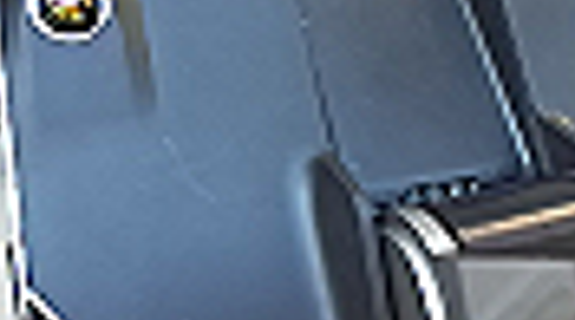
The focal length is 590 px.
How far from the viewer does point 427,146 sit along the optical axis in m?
0.501

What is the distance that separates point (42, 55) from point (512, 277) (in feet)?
1.086

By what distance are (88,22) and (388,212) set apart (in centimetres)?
24.7

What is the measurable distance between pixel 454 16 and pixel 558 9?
0.300 ft

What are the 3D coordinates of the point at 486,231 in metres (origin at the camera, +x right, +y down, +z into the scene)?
(0.125, 0.045, 0.372)

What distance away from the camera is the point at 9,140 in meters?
0.399

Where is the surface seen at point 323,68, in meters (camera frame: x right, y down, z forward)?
(0.030, -0.077, 0.496)

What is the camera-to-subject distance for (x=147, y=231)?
1.338ft

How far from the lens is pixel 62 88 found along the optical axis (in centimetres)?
40.8

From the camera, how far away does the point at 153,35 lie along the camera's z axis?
0.431 m

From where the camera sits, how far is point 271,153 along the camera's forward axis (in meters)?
0.434

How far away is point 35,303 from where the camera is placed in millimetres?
384

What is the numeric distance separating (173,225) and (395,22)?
266 mm

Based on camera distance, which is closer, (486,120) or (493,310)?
(493,310)

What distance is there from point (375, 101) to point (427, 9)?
4.20 inches

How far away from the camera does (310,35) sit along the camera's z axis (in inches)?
19.71

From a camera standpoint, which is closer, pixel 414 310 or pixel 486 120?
pixel 414 310

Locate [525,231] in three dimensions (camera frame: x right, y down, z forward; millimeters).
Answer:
(152, 46, 378)

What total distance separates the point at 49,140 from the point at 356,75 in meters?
0.248

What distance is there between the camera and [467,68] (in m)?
0.526

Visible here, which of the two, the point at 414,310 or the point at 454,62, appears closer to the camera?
the point at 414,310
